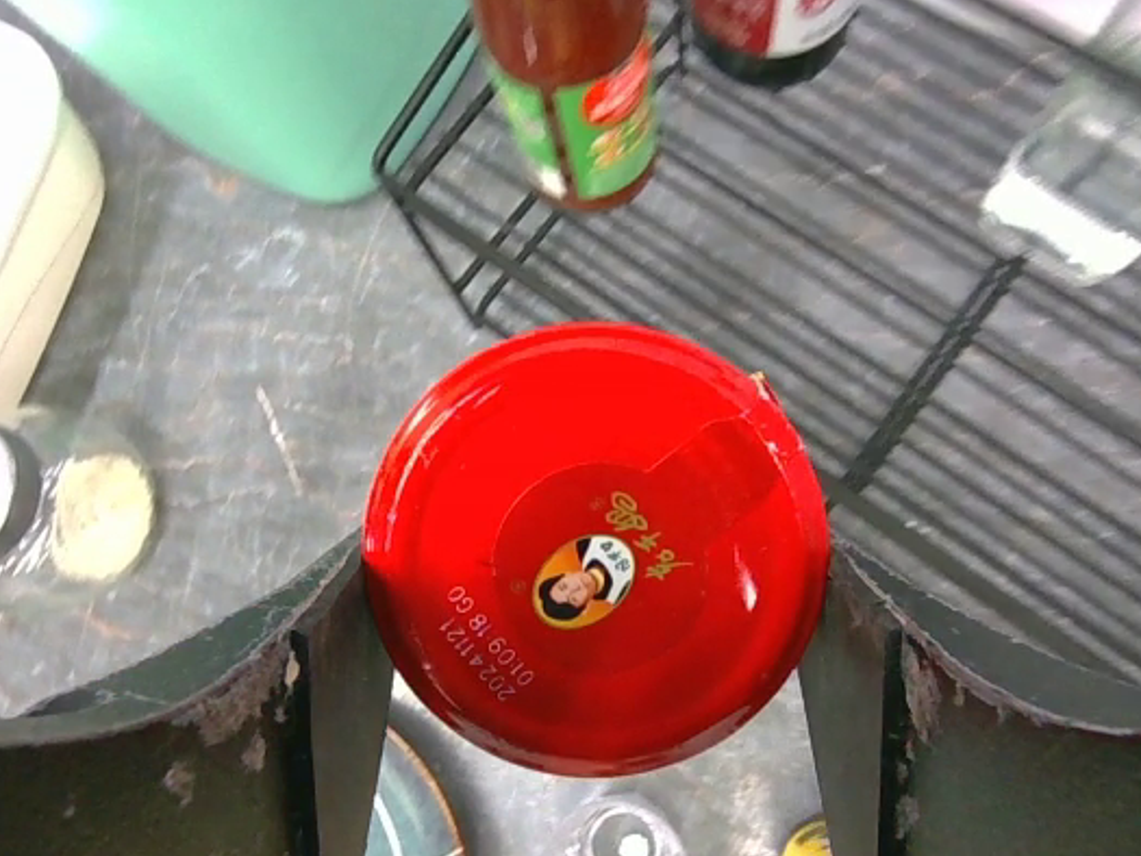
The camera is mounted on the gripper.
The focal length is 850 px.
If a gradient fades the image to black at its bottom edge, which of the red-lidded jar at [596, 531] or the dark bottle at [774, 1] would be dimmed more? -> The red-lidded jar.
If every pixel's x were replaced by width minus x, which side would the dark bottle at [774, 1] land on, right or left? -> Left.
Suppose the robot spins its wrist half a turn around the camera's viewing axis. Would the red-lidded jar then appear left or right of the dark bottle at [774, 1]? -> Right.
